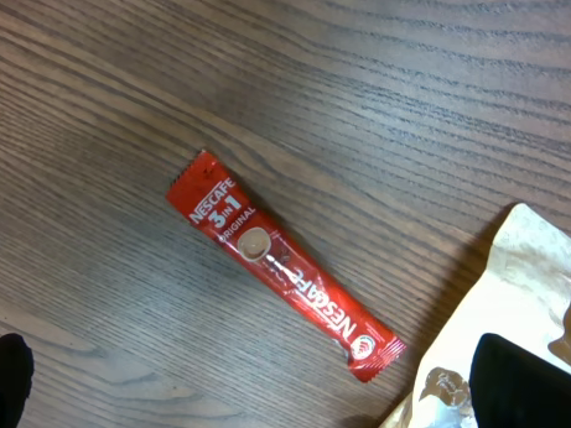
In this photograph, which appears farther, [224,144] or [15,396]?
[224,144]

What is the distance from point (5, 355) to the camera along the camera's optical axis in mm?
77

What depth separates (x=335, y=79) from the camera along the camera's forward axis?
200 millimetres

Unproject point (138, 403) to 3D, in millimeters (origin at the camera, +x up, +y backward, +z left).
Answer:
(-125, -253, 97)

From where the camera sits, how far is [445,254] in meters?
0.225

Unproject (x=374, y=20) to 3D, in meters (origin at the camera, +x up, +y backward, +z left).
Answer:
(0.091, -0.193, -0.041)

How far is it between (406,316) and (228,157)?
134 millimetres

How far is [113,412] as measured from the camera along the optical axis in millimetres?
255

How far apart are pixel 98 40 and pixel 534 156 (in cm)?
22.5

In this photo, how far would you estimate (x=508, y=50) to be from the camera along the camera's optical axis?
19.8 cm

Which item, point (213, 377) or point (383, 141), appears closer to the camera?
point (383, 141)

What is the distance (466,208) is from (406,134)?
51 millimetres

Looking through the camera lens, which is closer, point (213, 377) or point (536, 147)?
point (536, 147)

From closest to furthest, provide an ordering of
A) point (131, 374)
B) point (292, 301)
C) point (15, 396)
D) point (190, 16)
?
point (15, 396), point (190, 16), point (292, 301), point (131, 374)

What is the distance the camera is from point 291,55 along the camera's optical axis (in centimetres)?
19.7

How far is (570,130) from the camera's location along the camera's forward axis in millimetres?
208

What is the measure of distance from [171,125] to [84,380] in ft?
0.577

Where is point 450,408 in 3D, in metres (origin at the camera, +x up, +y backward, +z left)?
(-0.109, -0.233, -0.091)

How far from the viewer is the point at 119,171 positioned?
210 mm

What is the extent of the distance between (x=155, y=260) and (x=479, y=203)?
177mm

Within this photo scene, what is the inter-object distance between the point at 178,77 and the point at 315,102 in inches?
2.73

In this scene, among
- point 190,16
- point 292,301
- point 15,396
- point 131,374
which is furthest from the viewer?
point 131,374

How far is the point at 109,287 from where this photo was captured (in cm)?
22.9
